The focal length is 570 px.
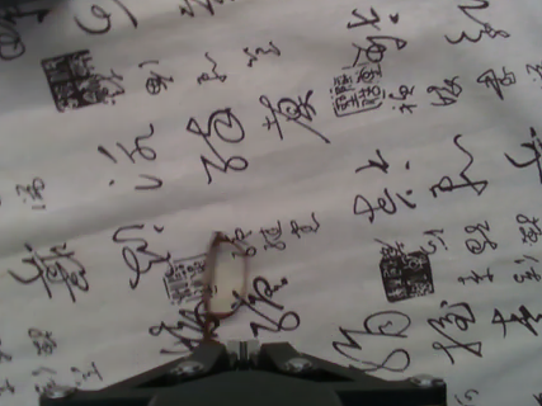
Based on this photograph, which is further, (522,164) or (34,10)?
(522,164)

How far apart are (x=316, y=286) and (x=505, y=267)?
11.9 cm

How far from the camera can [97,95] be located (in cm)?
33.0

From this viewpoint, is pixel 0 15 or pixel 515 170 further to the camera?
pixel 515 170

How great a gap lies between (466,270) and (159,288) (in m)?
0.192

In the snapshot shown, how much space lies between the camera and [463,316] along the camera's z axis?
1.215 ft

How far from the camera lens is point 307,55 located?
33.3cm

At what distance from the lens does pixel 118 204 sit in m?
0.343

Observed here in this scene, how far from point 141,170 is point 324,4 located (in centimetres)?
14.3

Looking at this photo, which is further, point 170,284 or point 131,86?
point 170,284

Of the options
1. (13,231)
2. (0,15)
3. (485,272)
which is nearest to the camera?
(0,15)

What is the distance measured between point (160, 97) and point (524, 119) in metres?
0.216

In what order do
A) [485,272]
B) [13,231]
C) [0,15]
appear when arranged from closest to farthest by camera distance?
[0,15] → [13,231] → [485,272]

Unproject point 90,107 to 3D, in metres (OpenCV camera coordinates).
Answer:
(-0.105, -0.056, 0.331)

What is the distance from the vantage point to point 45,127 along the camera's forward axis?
33.1 cm

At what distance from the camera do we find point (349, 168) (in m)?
0.348

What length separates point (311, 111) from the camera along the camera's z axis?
0.340m

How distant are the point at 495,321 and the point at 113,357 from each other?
24.3 centimetres

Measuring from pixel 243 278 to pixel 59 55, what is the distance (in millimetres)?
170

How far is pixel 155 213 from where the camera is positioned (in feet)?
1.132

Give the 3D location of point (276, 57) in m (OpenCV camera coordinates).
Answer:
(0.003, -0.084, 0.332)

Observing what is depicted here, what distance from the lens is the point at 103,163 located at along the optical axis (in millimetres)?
338

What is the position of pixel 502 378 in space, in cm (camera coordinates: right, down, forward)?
(14.9, 11.4, 37.9)
